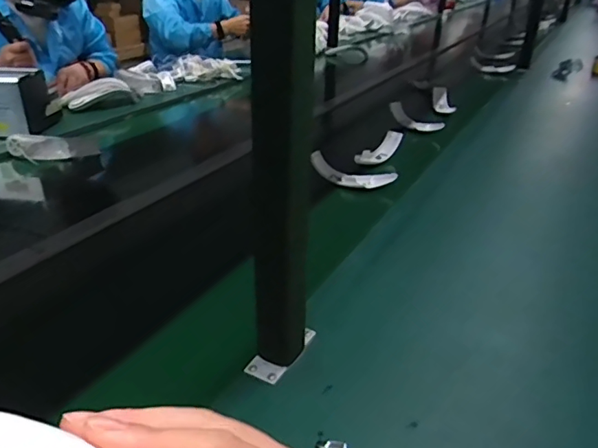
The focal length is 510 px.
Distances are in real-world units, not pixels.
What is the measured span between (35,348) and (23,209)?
1177mm

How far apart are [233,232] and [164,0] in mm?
1876

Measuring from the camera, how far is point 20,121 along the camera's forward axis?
122.6 cm

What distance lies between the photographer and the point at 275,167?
18.27 inches

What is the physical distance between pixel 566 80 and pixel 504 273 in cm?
125.5

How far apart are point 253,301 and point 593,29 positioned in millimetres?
2273

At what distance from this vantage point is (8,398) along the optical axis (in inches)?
21.85

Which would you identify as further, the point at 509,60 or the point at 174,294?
the point at 509,60

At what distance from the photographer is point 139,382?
58.9cm

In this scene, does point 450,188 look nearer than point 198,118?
Yes

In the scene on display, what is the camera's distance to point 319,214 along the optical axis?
109.1cm

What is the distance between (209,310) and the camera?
0.583m

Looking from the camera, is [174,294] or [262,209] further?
[174,294]

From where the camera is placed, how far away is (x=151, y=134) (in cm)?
239.3

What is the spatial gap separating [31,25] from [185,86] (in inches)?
19.67

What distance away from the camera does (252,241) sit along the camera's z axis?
534 mm

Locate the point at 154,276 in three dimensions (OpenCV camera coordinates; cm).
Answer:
(-16.9, 6.1, 59.3)

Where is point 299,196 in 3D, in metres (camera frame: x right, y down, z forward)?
(0.000, -0.026, 0.491)

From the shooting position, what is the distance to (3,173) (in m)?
1.311

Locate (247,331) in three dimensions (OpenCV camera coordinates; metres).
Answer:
(-0.058, 0.122, 0.578)

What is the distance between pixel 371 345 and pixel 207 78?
1.536m

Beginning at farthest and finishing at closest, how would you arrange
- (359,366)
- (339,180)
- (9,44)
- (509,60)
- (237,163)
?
(509,60)
(9,44)
(339,180)
(359,366)
(237,163)

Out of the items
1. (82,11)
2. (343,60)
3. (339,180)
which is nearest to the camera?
(339,180)
